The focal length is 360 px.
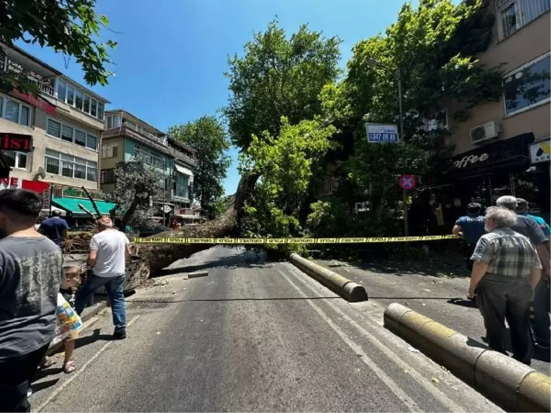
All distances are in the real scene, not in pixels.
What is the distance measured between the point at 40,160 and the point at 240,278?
22.9 m

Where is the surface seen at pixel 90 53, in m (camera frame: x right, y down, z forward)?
(-2.73, -2.26, 5.31)

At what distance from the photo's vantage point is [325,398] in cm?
331

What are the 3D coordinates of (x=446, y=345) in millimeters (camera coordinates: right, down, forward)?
(1884, 1535, 3953)

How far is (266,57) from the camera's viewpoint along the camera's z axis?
3019cm

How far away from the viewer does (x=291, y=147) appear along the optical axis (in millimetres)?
15266

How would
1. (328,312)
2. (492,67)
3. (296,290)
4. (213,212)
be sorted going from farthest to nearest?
(213,212)
(492,67)
(296,290)
(328,312)

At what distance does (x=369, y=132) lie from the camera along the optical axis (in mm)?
12695

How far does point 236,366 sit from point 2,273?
8.81 ft

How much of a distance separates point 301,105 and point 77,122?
19227 millimetres

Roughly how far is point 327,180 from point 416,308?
21630 millimetres

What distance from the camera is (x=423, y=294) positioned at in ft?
24.8

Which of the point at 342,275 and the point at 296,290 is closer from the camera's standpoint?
the point at 296,290

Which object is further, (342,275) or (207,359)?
(342,275)

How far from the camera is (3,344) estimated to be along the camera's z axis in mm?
2104

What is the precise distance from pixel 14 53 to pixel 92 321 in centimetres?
2549

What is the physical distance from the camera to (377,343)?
188 inches

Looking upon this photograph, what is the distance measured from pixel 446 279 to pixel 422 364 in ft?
19.6

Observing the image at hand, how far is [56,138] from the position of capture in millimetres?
28078

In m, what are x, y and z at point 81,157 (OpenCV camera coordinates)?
(-16.87, -4.30, 31.28)

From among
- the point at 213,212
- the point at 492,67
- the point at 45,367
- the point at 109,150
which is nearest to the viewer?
the point at 45,367

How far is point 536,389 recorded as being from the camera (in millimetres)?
2807

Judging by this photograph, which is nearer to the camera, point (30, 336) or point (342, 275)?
point (30, 336)
